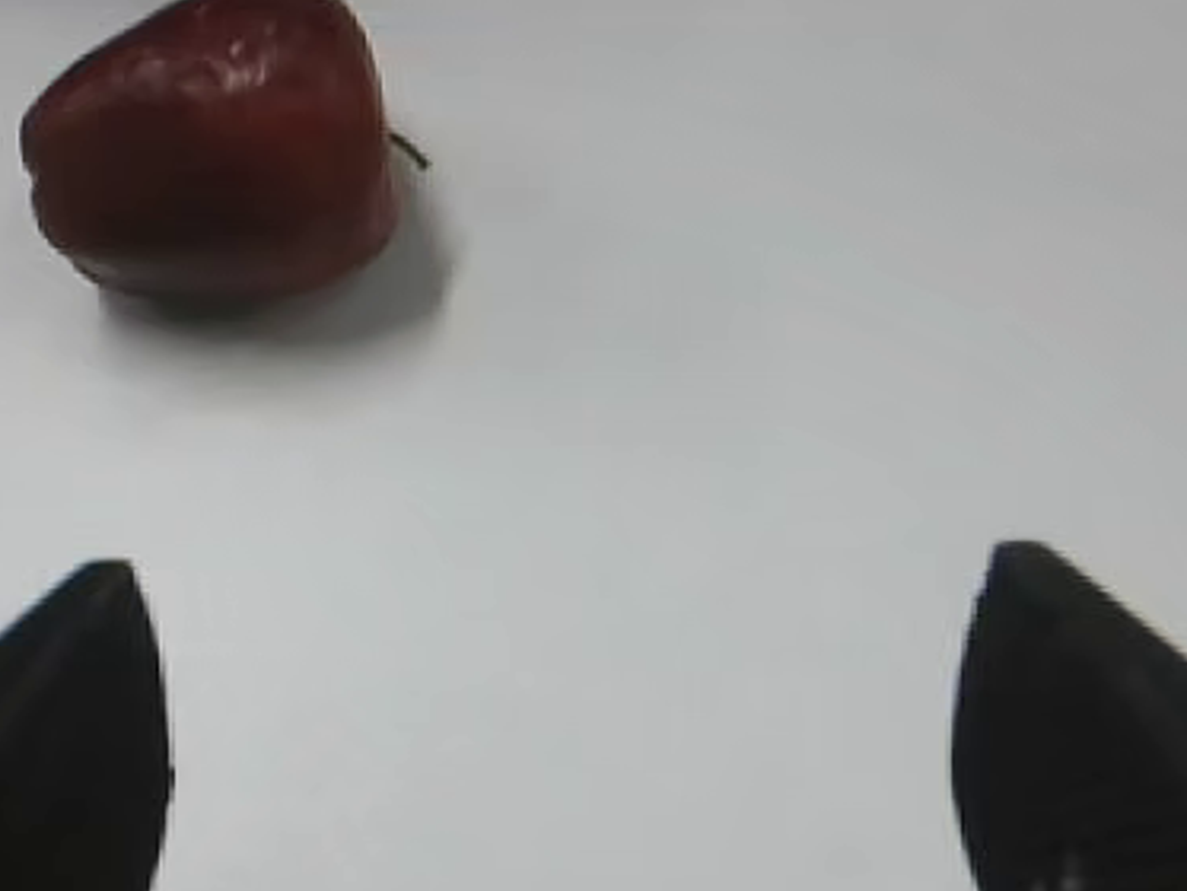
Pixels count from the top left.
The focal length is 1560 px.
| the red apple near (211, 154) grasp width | 3.0 inches. |
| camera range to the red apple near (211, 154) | 12.4 inches. |
